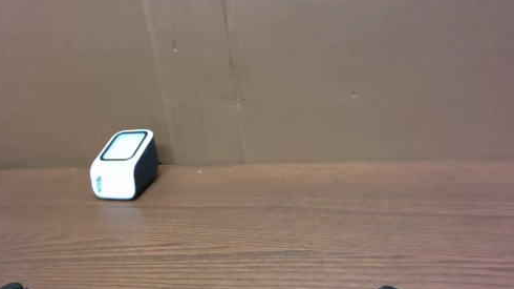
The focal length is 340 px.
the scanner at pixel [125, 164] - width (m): 0.121
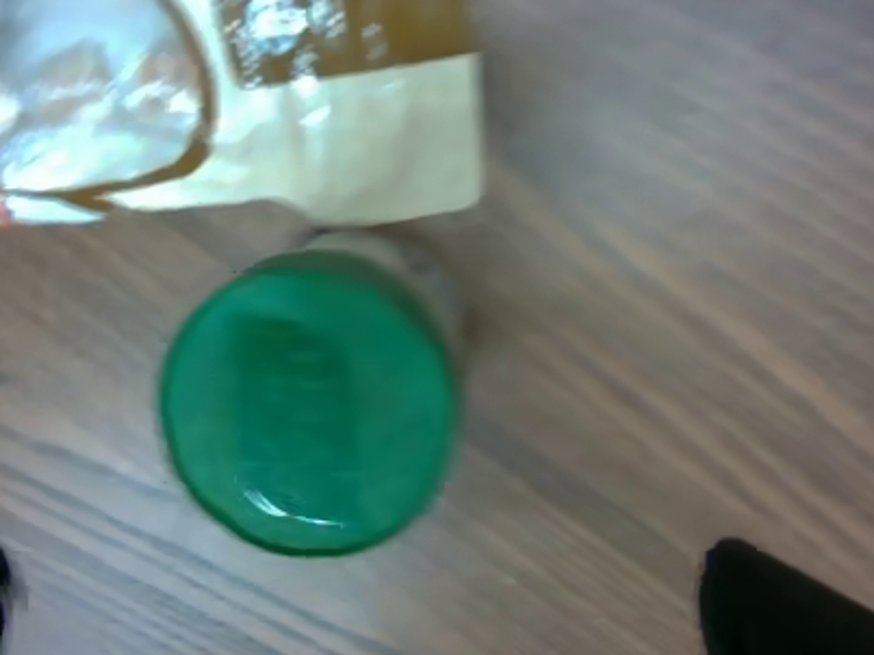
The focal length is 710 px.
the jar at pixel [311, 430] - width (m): 0.066
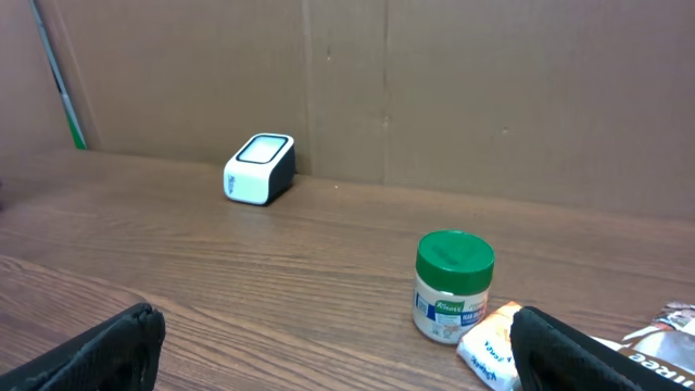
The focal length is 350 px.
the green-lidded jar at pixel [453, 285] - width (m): 0.059
